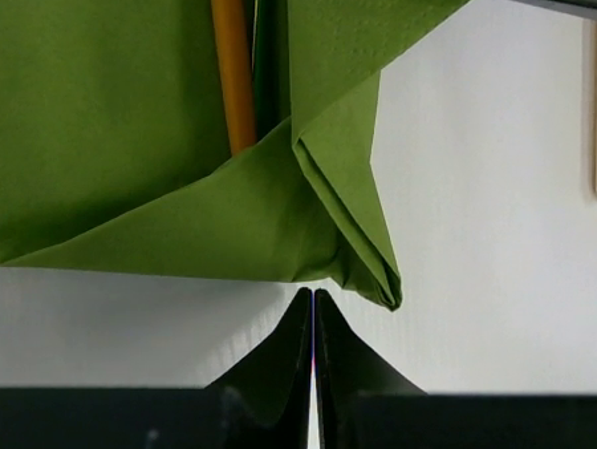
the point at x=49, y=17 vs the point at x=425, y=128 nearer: The point at x=49, y=17.
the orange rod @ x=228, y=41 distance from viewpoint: 13.2 centimeters.
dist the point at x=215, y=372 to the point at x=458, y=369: 11.0 centimeters.
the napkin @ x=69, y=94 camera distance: 12.0 centimeters.
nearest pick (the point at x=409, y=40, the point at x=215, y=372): The point at x=409, y=40.
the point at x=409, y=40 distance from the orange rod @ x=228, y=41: 5.9 centimeters.
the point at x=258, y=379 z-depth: 8.6 centimeters.
